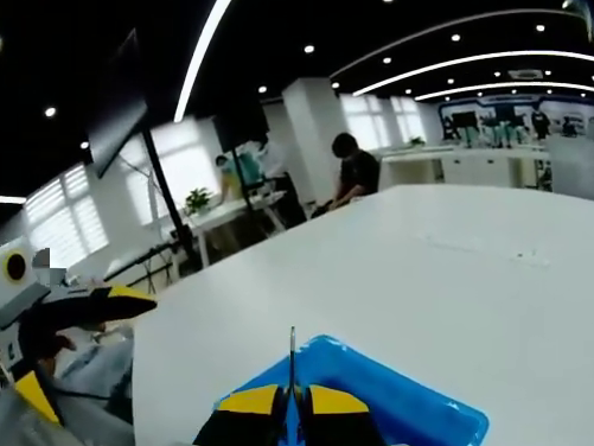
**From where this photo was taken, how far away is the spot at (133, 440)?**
approximately 15.8 cm

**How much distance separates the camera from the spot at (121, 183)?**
approximately 338.2 cm

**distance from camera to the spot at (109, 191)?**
approximately 328.2 cm

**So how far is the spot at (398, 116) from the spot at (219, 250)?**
approximately 554.3 cm

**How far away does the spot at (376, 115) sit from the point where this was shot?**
approximately 541.1 cm

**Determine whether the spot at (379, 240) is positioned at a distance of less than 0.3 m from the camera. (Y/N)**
N

